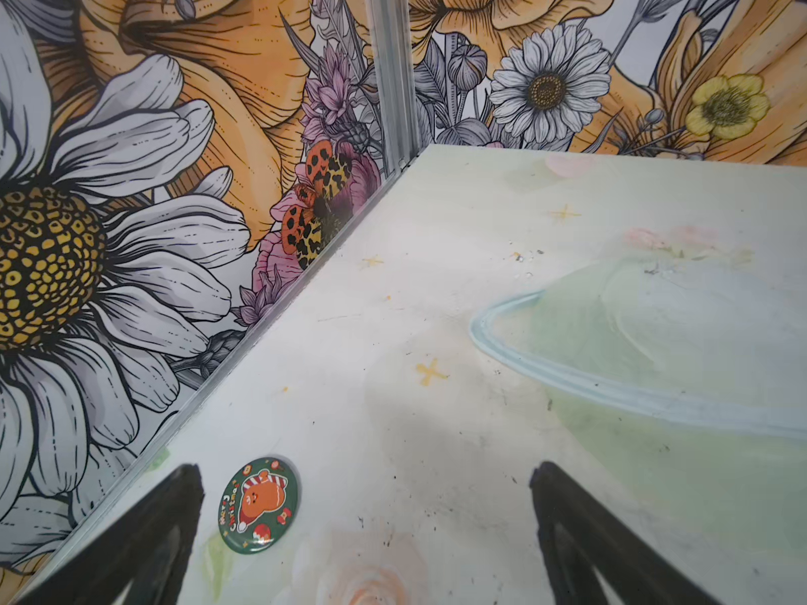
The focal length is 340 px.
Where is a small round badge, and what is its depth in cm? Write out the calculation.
Location: (260, 496)
Endpoints: (230, 481), (286, 530)
Apparent size = √((286 - 230)² + (530 - 481)²) = 74 px
Actual size ≈ 4.9 cm
Depth = focal length · actual size / apparent size = 340 · 4.9 / 74 = 22.5 cm
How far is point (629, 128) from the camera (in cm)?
39.1
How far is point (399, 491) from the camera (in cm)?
20.2
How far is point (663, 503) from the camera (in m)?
0.174
